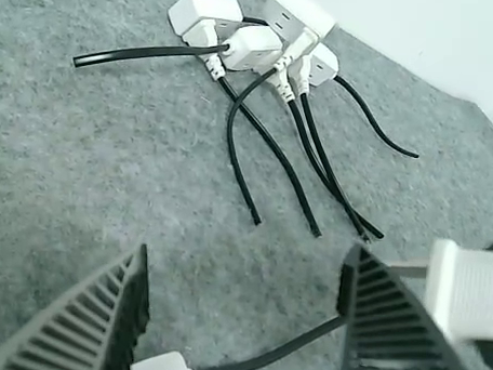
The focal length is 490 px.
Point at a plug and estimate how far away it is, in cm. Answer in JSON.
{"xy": [199, 5], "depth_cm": 32.8}
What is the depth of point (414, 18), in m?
0.56
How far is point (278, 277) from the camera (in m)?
0.28
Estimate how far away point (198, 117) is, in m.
0.31
